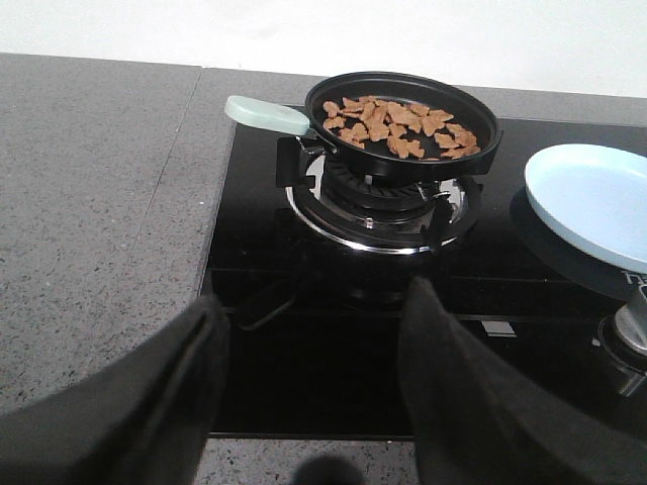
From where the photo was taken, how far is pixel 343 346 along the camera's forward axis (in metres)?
0.34

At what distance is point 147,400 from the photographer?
0.08 metres

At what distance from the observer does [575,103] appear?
697 mm

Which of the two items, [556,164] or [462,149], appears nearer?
[462,149]

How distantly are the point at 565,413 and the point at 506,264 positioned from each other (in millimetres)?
361

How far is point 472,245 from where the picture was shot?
43.4 cm

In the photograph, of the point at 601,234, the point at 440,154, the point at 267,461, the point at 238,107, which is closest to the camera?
the point at 267,461

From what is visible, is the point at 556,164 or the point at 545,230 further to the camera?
the point at 556,164

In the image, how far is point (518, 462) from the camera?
73 millimetres

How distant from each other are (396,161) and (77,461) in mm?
319

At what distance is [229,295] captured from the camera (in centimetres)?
36.7

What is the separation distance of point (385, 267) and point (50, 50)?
1.810 ft

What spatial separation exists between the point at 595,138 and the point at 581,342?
1.139ft

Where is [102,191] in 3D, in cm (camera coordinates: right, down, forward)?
(-20.1, -2.6, 45.2)

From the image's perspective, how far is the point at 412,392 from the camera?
114mm

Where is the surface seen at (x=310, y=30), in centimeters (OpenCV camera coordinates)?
(-1.8, -25.0, 65.6)

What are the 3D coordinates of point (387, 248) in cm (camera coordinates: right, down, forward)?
(5.2, 2.3, 41.0)

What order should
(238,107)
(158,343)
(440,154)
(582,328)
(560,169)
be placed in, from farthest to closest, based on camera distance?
(560,169), (440,154), (582,328), (238,107), (158,343)

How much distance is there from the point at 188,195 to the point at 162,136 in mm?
112

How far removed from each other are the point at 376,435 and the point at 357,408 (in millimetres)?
20

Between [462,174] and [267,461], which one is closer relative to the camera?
[267,461]

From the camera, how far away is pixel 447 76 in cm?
70.5

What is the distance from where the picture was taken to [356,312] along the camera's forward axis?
364 mm
